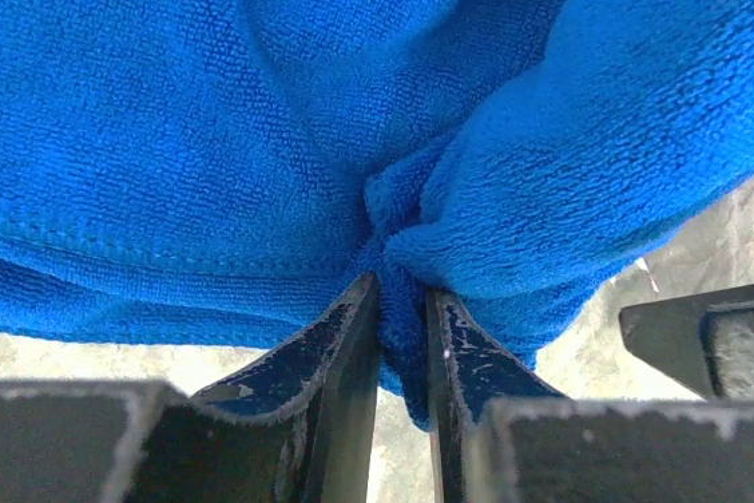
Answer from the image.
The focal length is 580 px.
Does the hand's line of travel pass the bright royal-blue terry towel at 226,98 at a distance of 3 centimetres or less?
No.
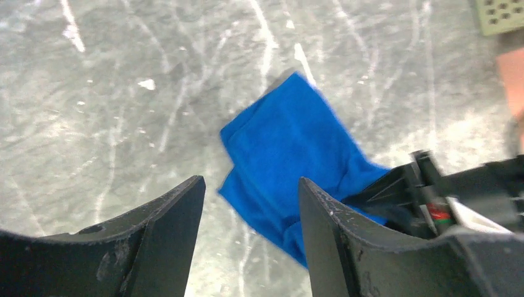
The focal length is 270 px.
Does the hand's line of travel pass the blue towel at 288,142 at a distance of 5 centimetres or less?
No.
